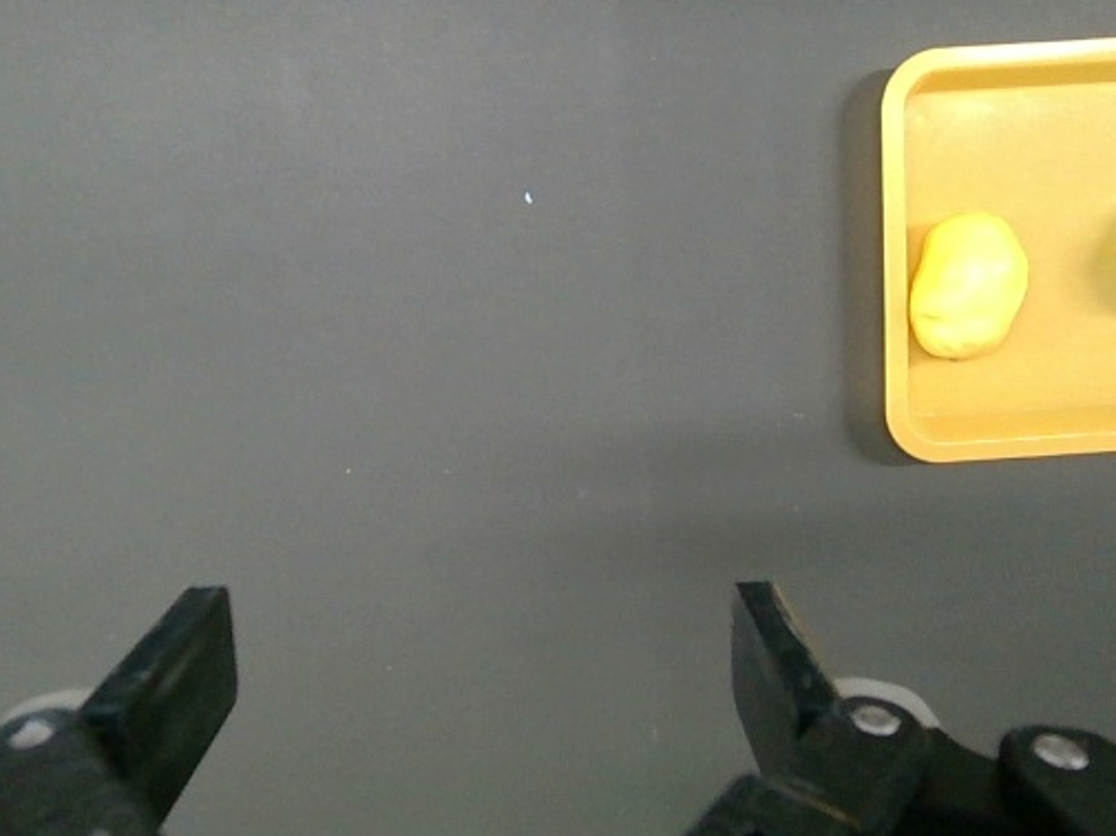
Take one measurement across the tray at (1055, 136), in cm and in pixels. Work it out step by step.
Real span ~ 26.1 cm
Edge pixels: (1060, 42), (1064, 451)
Apparent span = sqrt((1064 - 1060)**2 + (451 - 42)**2) = 409 px
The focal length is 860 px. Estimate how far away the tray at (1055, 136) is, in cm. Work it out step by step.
Depth = focal length * real span / apparent span = 860 * 26.1 / 409 = 54.9 cm
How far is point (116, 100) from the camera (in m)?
0.552
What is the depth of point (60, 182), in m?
0.557
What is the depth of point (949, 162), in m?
0.556
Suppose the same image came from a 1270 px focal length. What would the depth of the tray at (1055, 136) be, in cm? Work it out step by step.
Depth = focal length * real span / apparent span = 1270 * 26.1 / 409 = 81.0 cm
